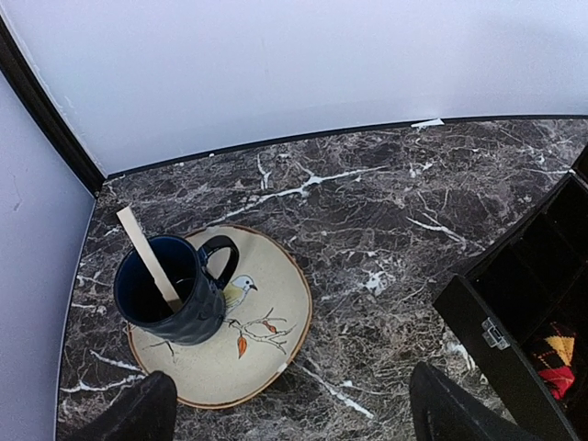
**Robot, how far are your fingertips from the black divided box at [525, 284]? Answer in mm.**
289 mm

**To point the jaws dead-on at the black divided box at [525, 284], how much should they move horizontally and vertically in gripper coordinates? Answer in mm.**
240 mm to the right, then 73 mm down

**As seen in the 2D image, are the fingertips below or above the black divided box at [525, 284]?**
below

